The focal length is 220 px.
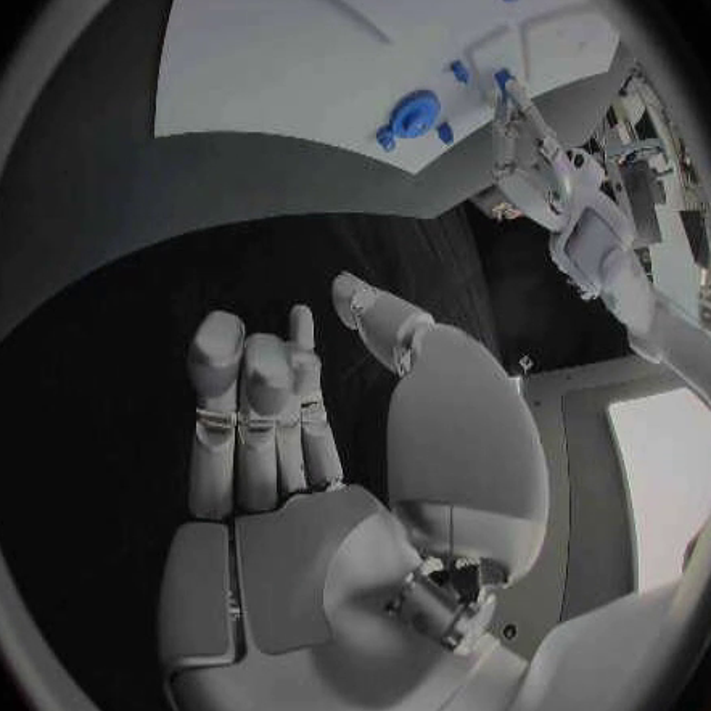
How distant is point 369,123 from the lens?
0.190m

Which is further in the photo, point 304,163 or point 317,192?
point 317,192

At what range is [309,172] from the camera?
242mm

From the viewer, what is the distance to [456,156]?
13.15 inches

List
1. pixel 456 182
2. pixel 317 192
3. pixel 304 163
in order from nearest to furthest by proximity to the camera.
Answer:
pixel 304 163 < pixel 317 192 < pixel 456 182

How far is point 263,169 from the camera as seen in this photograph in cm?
19.3

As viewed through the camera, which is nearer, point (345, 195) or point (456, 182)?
point (345, 195)

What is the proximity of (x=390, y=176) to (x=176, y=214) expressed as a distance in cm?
33.7

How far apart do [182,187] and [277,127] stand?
10.2cm

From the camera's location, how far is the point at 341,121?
174mm

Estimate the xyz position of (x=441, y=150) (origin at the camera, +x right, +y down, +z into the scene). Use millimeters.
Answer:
(149, -278, 291)

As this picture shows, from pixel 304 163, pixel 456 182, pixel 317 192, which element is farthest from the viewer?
pixel 456 182

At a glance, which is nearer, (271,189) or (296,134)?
(296,134)

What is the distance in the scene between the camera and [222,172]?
16.3cm

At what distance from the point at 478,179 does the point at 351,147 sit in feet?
1.611

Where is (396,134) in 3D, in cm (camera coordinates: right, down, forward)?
(5.1, -20.9, 20.4)

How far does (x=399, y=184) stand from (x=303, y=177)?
228mm

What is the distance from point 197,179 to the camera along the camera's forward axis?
0.148 metres

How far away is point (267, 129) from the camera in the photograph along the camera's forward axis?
143 millimetres

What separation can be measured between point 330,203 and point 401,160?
0.135 m

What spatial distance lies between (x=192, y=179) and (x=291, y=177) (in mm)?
125

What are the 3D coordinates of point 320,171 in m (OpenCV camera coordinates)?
(-0.044, -0.198, 0.248)

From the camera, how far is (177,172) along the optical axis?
0.411 feet
